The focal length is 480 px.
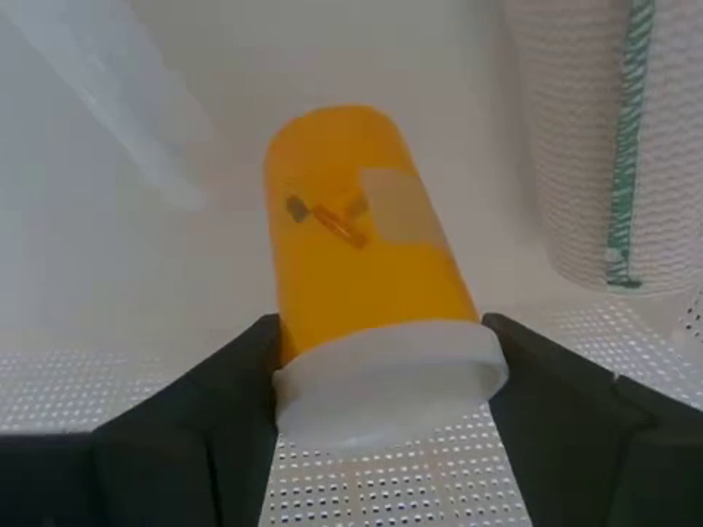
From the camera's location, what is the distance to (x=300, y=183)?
0.107m

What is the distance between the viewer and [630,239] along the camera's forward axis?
0.483 ft

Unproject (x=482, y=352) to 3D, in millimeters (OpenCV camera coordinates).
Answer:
(22, 15, 82)

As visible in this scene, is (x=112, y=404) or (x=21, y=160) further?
(x=112, y=404)

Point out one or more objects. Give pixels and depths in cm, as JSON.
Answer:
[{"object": "orange vial", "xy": [363, 220], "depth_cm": 9.7}]

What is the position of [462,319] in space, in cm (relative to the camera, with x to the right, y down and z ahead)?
(2.1, 1.1, 9.1)

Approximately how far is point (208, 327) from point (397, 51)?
0.402 ft

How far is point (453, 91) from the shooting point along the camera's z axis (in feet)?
0.499

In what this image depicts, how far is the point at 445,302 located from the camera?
9.1 centimetres

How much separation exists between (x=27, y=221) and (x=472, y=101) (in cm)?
15.2

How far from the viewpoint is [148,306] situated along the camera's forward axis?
0.175m

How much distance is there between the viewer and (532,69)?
0.136 meters

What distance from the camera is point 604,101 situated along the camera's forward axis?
127 mm

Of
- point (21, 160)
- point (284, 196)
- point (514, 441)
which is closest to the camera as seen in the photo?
point (514, 441)

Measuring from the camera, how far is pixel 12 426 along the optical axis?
0.648 feet

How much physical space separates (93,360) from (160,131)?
0.104 metres

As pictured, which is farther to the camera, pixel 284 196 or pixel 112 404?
pixel 112 404

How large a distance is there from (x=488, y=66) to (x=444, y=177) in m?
0.038
